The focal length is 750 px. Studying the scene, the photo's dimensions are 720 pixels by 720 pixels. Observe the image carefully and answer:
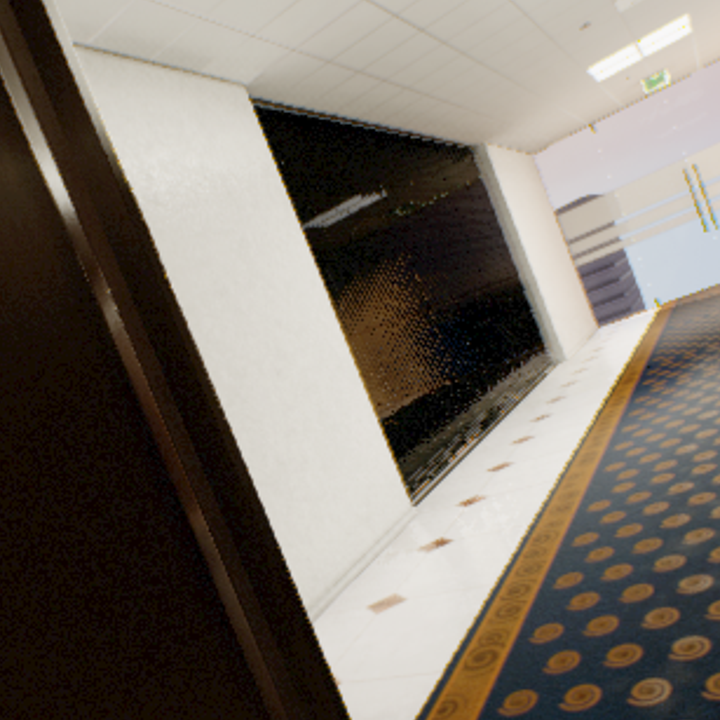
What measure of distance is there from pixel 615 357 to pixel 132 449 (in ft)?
25.9

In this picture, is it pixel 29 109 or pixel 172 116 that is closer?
pixel 29 109

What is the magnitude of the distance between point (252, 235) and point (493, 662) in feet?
9.16

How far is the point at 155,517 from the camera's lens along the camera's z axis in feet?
5.88

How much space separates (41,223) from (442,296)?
5973 mm

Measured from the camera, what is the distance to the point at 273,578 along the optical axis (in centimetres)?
189

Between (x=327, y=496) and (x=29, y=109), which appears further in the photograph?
(x=327, y=496)

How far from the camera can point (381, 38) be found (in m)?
5.34

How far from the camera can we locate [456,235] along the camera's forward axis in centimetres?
867

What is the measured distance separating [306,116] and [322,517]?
11.3ft

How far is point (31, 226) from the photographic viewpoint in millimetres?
1783

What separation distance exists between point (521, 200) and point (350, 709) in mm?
9698

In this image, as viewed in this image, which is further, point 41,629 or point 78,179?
point 78,179

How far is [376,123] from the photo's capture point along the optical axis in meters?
7.25

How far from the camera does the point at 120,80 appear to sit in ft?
12.5

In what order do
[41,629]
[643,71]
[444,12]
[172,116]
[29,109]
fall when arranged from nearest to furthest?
[41,629], [29,109], [172,116], [444,12], [643,71]

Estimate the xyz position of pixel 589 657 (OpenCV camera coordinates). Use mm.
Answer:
(695, 935, 2374)

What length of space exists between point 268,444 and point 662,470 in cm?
201

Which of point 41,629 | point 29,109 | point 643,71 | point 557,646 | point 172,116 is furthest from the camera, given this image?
point 643,71

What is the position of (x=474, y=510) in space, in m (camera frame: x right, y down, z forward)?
(0.66, 0.93, 4.63)

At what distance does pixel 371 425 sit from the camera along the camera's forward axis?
4.94m

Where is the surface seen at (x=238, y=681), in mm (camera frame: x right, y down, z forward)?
(-314, 825, 1811)

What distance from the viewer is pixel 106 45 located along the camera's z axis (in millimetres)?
3732
